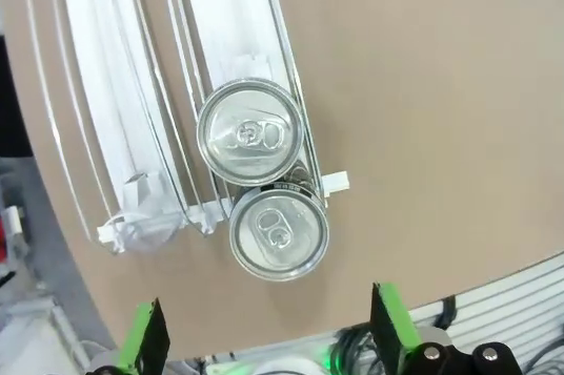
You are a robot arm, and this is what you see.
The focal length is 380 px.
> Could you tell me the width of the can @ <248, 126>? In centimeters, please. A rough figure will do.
about 5 cm
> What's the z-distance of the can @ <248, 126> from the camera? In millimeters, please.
about 190 mm
